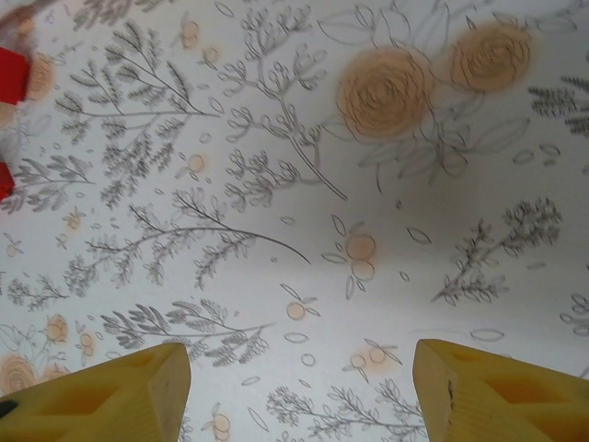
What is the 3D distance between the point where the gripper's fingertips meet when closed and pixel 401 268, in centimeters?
7.1

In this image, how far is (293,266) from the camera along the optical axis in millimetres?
166

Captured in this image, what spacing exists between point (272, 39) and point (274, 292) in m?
0.12

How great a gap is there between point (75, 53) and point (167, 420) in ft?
0.74

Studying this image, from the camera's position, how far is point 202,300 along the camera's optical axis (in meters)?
0.18

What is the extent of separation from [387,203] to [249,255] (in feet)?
0.23

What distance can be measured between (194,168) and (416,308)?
12.6cm

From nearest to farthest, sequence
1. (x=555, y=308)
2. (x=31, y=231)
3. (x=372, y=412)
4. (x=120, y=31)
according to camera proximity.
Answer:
(x=555, y=308), (x=372, y=412), (x=120, y=31), (x=31, y=231)

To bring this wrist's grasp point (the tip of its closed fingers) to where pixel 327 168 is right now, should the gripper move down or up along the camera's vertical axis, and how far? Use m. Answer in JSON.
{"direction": "up", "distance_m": 0.059}

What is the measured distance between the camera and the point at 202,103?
0.18 metres

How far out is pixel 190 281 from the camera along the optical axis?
187mm

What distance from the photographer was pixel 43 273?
22.9 cm

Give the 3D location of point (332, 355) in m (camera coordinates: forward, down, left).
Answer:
(0.159, 0.060, -0.016)

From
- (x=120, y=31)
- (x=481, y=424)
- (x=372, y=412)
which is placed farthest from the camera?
(x=120, y=31)

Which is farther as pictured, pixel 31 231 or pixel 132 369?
pixel 31 231

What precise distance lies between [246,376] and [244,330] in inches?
0.89

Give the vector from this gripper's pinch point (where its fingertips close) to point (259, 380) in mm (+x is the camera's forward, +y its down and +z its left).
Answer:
(79, 42, 19)

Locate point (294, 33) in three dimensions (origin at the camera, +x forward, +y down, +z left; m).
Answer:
(0.164, -0.086, 0.001)

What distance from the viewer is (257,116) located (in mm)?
172

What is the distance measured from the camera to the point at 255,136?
17.2 cm

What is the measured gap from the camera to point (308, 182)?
0.16 meters

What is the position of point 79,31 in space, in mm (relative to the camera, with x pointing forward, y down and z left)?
(215, -114, 132)

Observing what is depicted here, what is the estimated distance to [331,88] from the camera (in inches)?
6.22

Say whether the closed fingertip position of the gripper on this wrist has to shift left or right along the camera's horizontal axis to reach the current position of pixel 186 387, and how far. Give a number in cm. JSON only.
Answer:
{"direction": "left", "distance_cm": 3.0}

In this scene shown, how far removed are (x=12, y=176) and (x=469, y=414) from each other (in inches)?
11.46

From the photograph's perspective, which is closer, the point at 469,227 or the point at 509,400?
the point at 509,400

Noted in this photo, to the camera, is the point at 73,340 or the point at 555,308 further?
the point at 73,340
